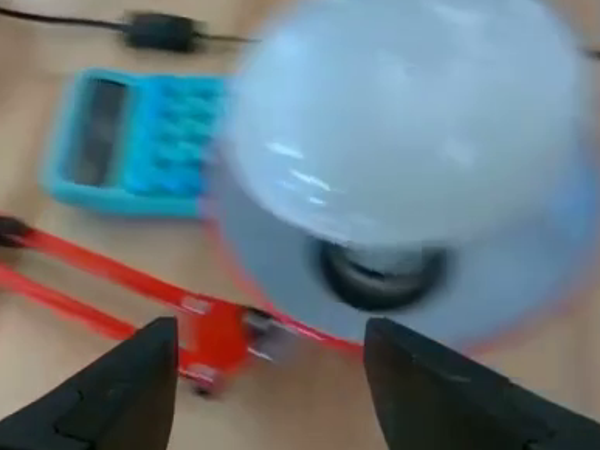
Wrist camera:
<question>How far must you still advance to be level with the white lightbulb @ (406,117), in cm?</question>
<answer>approximately 4.1 centimeters</answer>
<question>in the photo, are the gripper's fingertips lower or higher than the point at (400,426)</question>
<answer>higher</answer>
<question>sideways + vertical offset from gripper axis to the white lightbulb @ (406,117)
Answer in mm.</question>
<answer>right: 37 millimeters / up: 44 millimeters</answer>
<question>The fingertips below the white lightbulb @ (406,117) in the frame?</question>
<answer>yes</answer>
